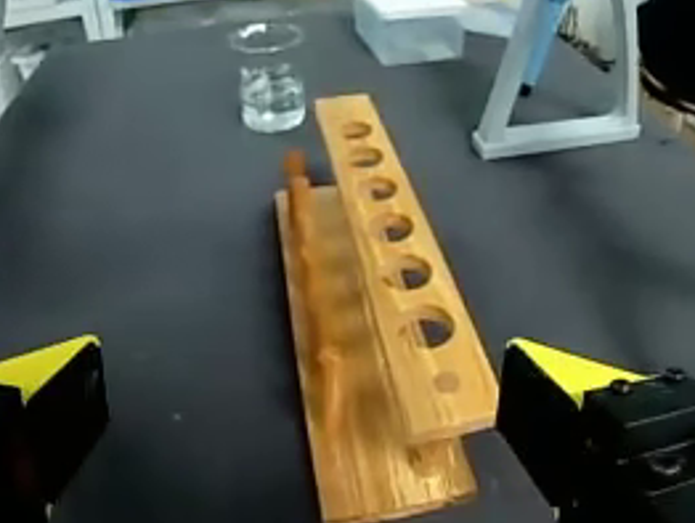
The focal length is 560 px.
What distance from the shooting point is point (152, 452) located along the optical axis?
0.852 ft

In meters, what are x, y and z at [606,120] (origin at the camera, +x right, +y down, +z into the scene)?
(0.239, -0.118, 0.463)

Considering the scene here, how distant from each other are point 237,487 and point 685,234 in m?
0.34

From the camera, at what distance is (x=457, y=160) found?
44.6 cm

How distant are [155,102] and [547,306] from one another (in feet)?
1.42

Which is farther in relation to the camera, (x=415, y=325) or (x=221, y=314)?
(x=221, y=314)

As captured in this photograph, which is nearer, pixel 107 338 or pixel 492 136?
pixel 107 338

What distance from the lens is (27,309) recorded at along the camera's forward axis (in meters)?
0.33

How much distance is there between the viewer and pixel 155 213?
15.88 inches

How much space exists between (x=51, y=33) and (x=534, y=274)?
2211 mm

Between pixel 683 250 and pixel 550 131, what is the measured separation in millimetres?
163

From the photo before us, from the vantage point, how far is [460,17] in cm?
56.8

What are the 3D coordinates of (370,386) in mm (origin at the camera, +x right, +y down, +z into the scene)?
(12, 63, 276)

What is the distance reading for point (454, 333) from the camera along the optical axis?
20.8 cm

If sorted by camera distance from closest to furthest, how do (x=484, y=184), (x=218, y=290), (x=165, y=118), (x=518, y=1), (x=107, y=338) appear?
1. (x=107, y=338)
2. (x=218, y=290)
3. (x=484, y=184)
4. (x=165, y=118)
5. (x=518, y=1)

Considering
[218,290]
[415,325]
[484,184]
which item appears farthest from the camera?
[484,184]

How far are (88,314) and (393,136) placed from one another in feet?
0.95

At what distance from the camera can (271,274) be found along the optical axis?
1.165 feet

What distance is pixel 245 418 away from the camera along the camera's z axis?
0.28m

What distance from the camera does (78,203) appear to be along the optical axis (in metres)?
0.41

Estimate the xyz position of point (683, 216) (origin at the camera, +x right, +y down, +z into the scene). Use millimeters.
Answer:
(261, -23, 379)

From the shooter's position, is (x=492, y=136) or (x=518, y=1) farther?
(x=518, y=1)

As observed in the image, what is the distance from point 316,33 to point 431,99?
0.23 meters
